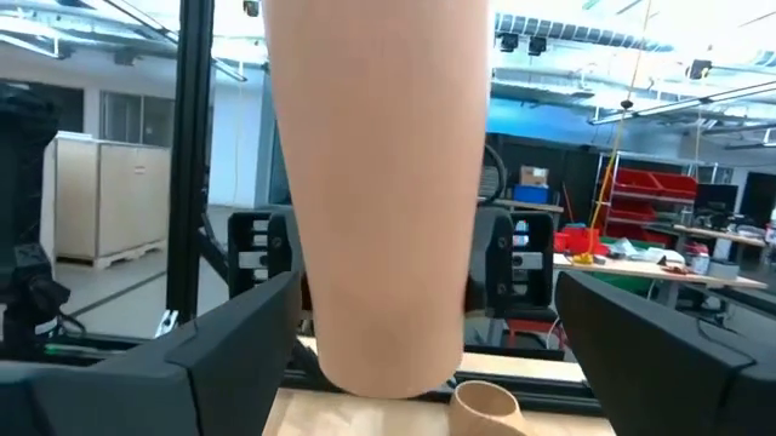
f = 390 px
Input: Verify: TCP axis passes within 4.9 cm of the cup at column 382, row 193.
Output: Yes
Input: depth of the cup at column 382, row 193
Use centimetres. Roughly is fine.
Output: Roughly 11 cm
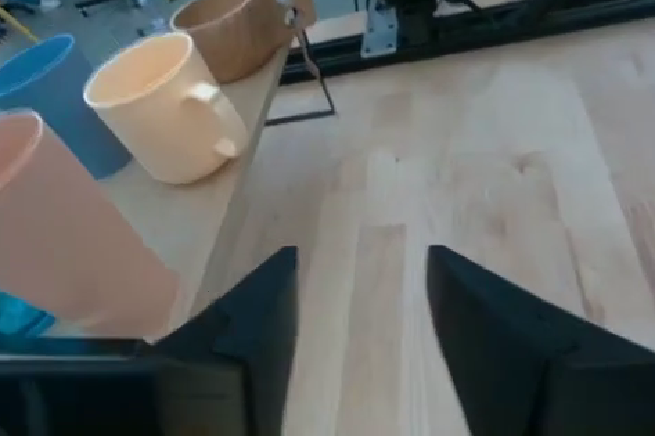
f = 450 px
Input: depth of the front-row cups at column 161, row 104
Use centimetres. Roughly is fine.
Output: Roughly 30 cm
